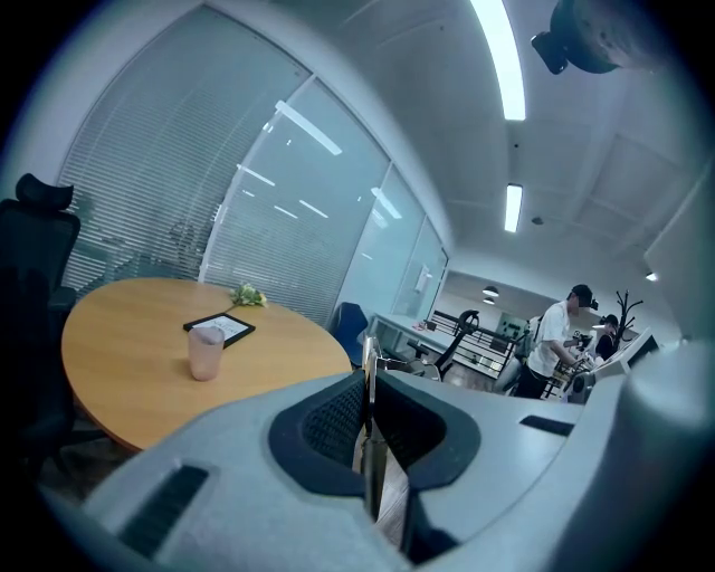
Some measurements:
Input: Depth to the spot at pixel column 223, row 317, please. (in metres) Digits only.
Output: 0.52
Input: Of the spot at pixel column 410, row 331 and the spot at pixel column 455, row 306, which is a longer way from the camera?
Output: spot at pixel column 455, row 306
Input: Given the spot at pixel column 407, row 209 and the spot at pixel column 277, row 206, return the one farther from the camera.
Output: spot at pixel column 407, row 209
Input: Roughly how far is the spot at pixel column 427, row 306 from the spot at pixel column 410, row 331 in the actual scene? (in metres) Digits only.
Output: 1.89
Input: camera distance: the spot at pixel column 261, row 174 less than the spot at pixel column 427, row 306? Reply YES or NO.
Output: YES
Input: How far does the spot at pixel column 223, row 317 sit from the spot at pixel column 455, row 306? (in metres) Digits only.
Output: 5.19
